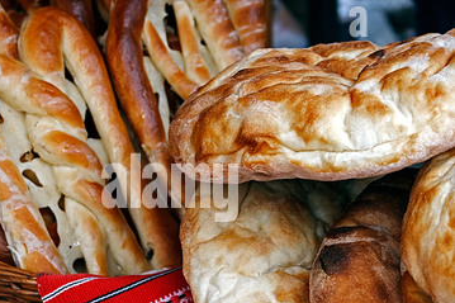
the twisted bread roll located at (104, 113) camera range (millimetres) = 825
